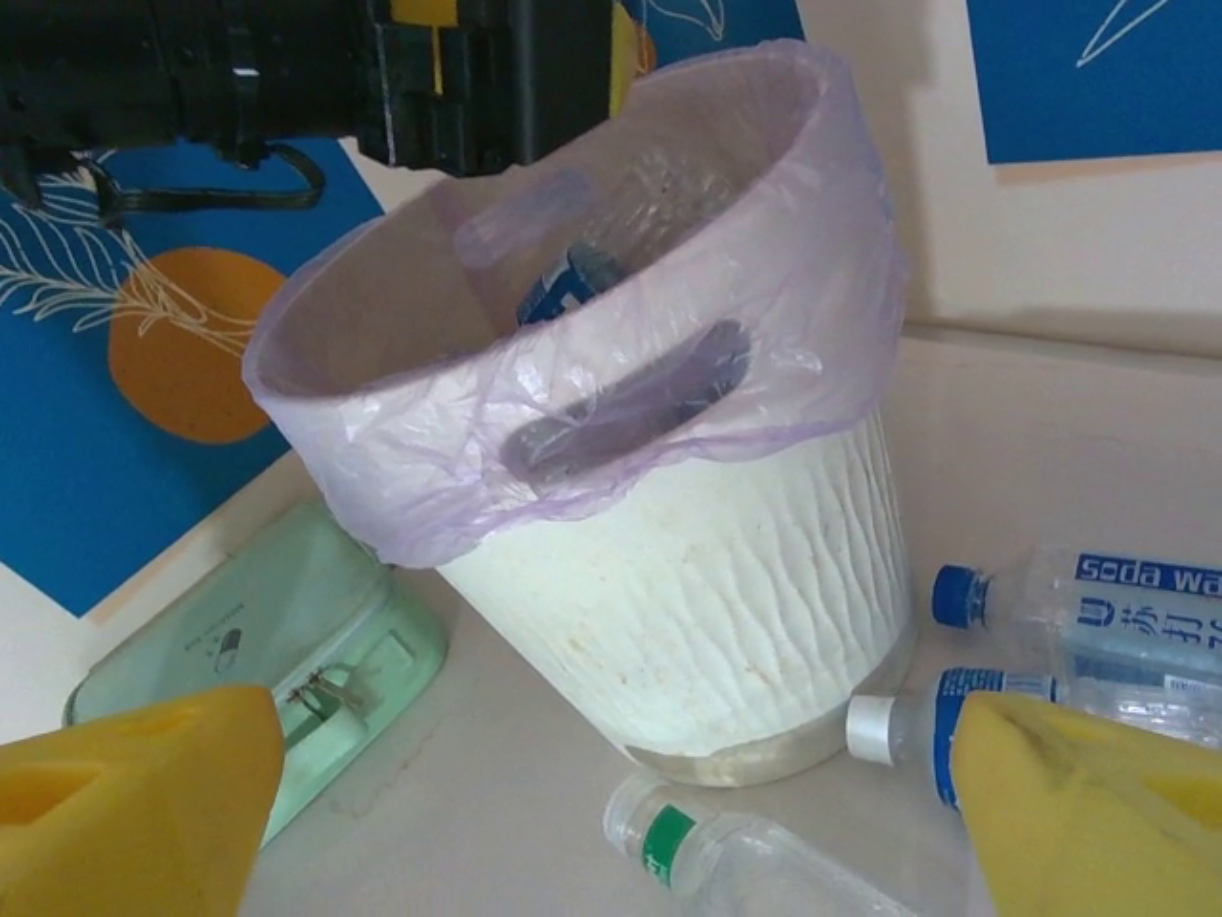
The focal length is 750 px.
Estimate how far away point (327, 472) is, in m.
0.254
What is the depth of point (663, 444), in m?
0.221
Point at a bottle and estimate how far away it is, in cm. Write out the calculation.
Position in the image: (1066, 612)
Endpoints: (1072, 676), (1092, 553)
Apparent span = √((1092 - 1072)² + (676 - 553)²) = 125 px
True span ≈ 5.8 cm
Depth = focal length · true span / apparent span = 750 · 5.8 / 125 = 34.8 cm
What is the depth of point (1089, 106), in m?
0.454
